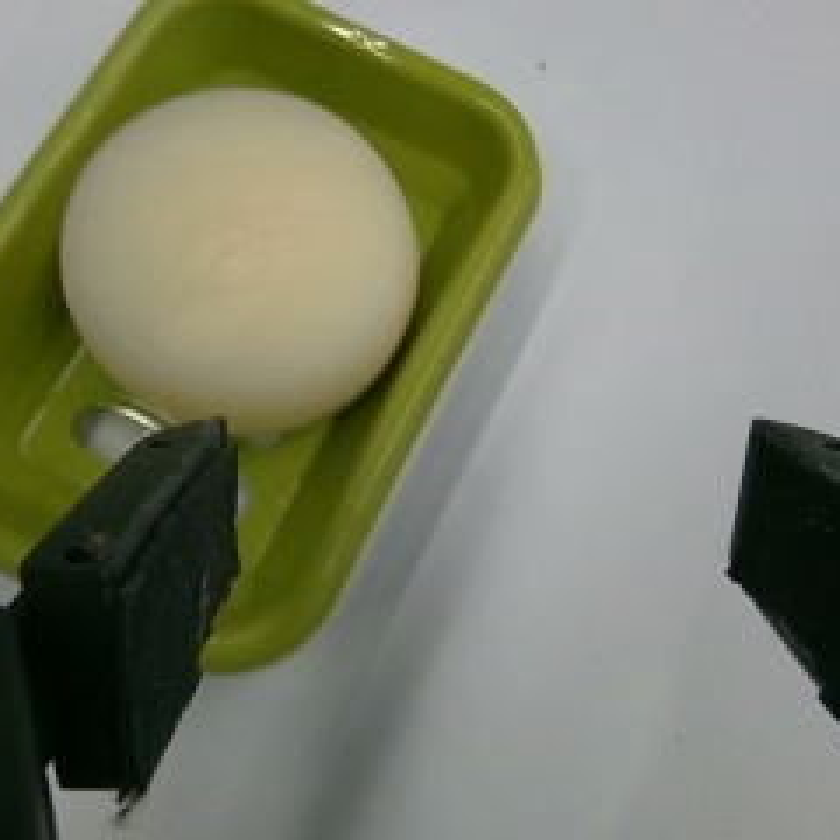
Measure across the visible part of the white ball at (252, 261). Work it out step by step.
Physical span ≈ 6.6 cm
Endpoints: (64, 222), (414, 295)
Span in pixels = √((414 - 64)² + (295 - 222)²) = 358 px
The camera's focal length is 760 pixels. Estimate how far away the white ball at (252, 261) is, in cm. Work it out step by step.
Distance = focal length · physical span / span in pixels = 760 · 6.6 / 358 = 14.0 cm
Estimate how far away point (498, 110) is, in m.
0.16
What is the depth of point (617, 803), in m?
0.16
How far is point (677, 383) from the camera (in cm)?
18.5
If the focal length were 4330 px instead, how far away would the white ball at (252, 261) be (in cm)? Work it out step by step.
Distance = focal length · physical span / span in pixels = 4330 · 6.6 / 358 = 79.8 cm
